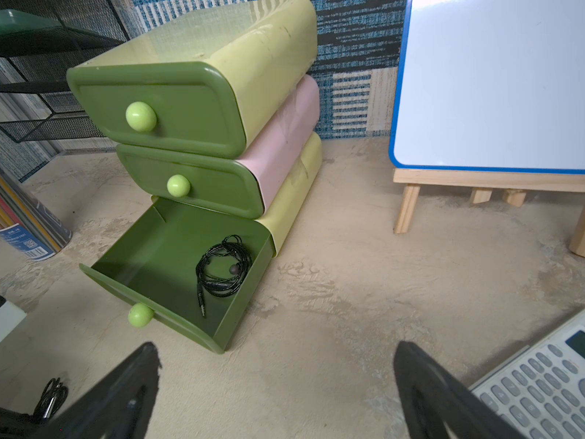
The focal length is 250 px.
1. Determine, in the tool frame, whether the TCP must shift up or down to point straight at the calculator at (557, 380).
down
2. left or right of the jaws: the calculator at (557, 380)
right
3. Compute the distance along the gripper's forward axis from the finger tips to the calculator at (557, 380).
0.06 metres
